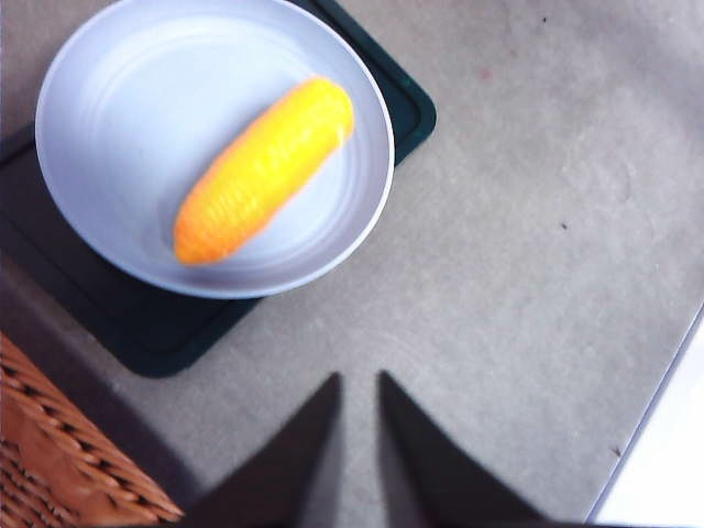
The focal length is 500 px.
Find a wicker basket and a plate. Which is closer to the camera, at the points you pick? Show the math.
Wicker basket: at (64, 475), depth ~ 23.1 cm
Plate: at (157, 81), depth ~ 31.7 cm
Compare the depths: 23.1 < 31.7
Closer: wicker basket
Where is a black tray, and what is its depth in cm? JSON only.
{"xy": [157, 330], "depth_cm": 28.5}
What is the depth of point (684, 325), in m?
0.39
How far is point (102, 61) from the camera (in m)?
0.30
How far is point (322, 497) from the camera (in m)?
0.09
